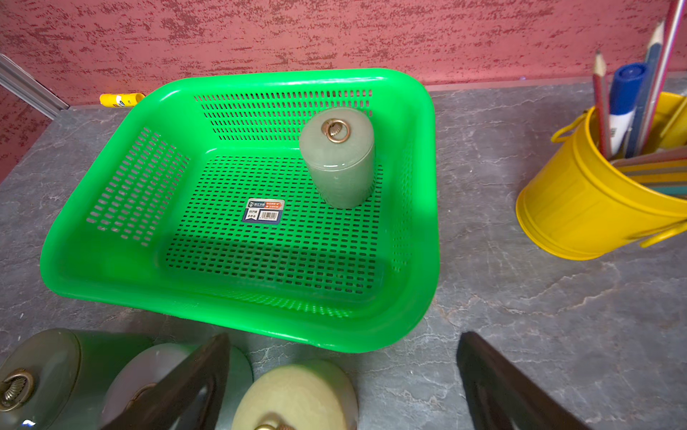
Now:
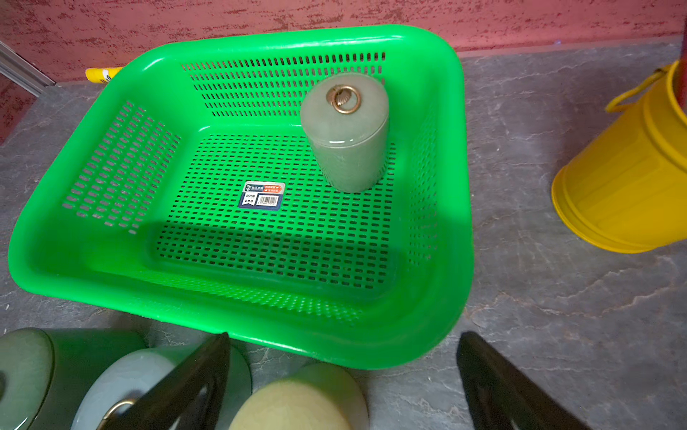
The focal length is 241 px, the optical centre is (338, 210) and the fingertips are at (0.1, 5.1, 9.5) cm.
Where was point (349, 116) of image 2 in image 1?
[340, 144]
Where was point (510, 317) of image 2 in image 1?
[481, 317]
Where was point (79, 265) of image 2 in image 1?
[100, 273]
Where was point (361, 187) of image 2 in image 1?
[352, 204]
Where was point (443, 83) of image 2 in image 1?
[418, 117]
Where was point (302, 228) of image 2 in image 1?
[299, 240]
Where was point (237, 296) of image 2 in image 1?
[243, 298]
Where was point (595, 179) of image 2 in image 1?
[545, 197]
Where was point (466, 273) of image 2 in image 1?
[433, 274]
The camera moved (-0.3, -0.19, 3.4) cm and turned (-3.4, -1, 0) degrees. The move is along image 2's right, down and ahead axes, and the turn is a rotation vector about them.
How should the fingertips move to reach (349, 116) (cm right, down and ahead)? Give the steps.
Match in image 1: (340, 144)
Lens distortion: small
With the camera's turn undone = (340, 144) rotated by (3.4, 1, 0) degrees = (344, 128)
Parallax in y = 128 - 116 = 12 px
Pixels from centre = 128 - 210 = -82 px
Depth = (focal length · move down - pixels from centre · move ahead) / parallax = (241 · (-0.19) - (-82) · 3.4) / 12 = (-45.79 - (-278.8)) / 12 = 233.01 / 12 = 19.4 cm
Right of the camera ≈ 0.9 cm
Down from the camera ≈ -7.1 cm
Offset = (right, down, depth) - fingertips = (0.9, -7.1, 19.4) - (0.1, 5.1, 9.5) = (0.8, -12.2, 9.9) cm
Between the fingers? no
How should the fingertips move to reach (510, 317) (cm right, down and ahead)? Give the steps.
Match in image 1: (481, 317)
Lens distortion: small
With the camera's turn undone = (481, 317) rotated by (3.4, 1, 0) degrees = (483, 301)
Parallax in x = 483 - 510 = -27 px
Pixels from centre = 483 - 338 = 145 px
Depth = (focal length · move right - pixels from centre · move ahead) / parallax = (241 · (-0.3) - 145 · 3.4) / (-27) = (-72.3 - 493) / (-27) = -565.3 / (-27) = 20.9 cm
Right of the camera ≈ 14.9 cm
Down from the camera ≈ 8.6 cm
Offset = (right, down, depth) - fingertips = (14.9, 8.6, 20.9) - (0.1, 5.1, 9.5) = (14.8, 3.5, 11.4) cm
Between the fingers? no
